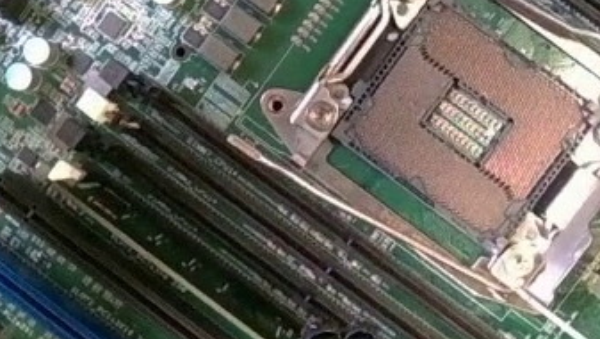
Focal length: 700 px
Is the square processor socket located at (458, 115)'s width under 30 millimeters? No.
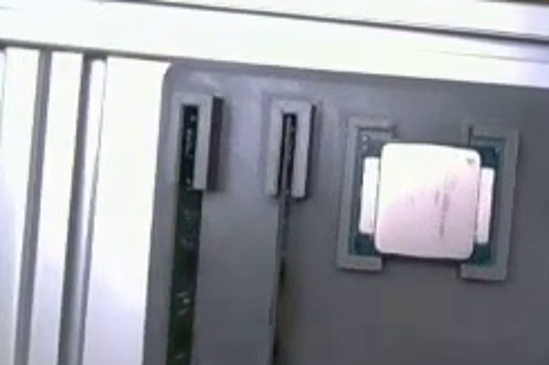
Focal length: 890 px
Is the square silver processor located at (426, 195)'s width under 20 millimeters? No.
